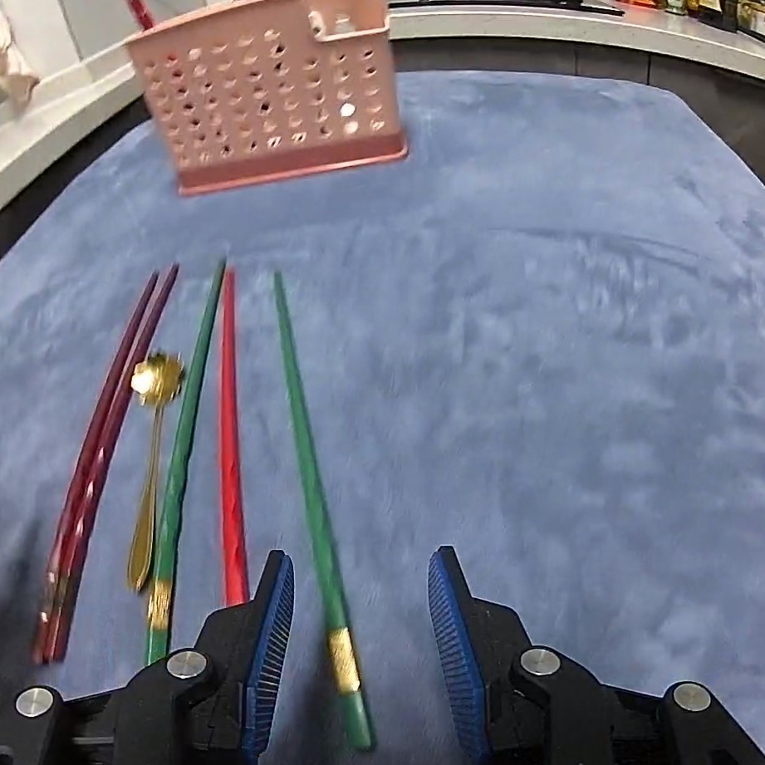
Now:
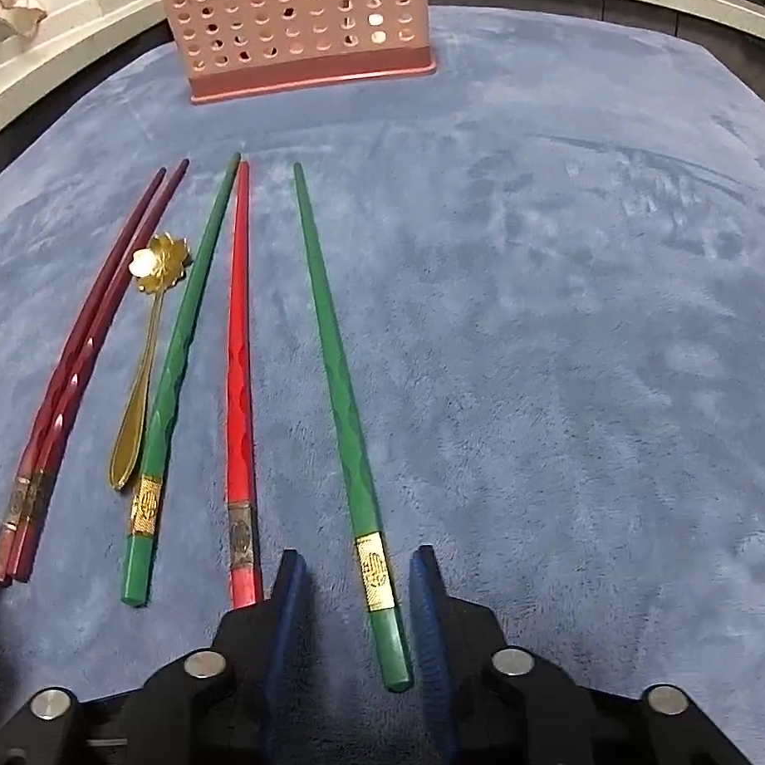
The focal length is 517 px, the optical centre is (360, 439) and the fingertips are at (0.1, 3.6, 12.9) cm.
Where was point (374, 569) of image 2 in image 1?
[343, 657]
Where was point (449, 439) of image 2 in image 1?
[407, 546]
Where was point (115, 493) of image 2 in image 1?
[133, 593]
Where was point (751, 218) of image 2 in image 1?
[703, 295]
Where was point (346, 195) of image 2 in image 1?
[321, 306]
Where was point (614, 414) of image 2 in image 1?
[549, 518]
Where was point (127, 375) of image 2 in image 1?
[136, 486]
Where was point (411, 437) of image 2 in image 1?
[375, 545]
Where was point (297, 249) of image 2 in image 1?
[278, 367]
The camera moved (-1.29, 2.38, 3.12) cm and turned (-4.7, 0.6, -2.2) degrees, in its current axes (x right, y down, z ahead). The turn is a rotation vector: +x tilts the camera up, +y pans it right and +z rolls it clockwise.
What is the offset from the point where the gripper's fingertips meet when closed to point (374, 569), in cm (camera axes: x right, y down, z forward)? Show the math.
Match in image 1: (343, 657)
Lens distortion: small
Corrected for the turn = (343, 657) rotated by (4.7, -0.6, 2.2) degrees = (331, 608)
Shift in x = 331 − 374 = -43 px
Pixels from centre = 331 − 360 = -29 px
Depth = (focal length × move right − pixels from centre × move ahead) ÷ shift = (517 × (-1.29) − (-29) × 3.12) ÷ (-43) = (-666.93 − (-90.48)) ÷ (-43) = -576.45 ÷ (-43) = 13.4 cm
Right of the camera = (x − centre x) × depth ÷ focal length = (374 − 360) × 13.4 ÷ 517 = 0.4 cm
Down from the camera = (y − centre y) × depth ÷ focal length = (569 − 439) × 13.4 ÷ 517 = 3.4 cm
Offset = (right, down, depth) − fingertips = (0.4, 3.4, 13.4) − (0.1, 3.6, 12.9) = (0.3, -0.2, 0.5) cm
Between the fingers? maybe
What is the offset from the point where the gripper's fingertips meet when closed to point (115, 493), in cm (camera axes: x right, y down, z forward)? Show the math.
Match in image 1: (133, 593)
Lens distortion: too large to triangulate
Depth by eye ≈ 15.5 cm
Right of the camera ≈ -8.0 cm
Down from the camera ≈ 1.8 cm
Offset = (right, down, depth) − fingertips = (-8.0, 1.8, 15.5) − (0.1, 3.6, 12.9) = (-8.1, -1.8, 2.6) cm
Between the fingers? no
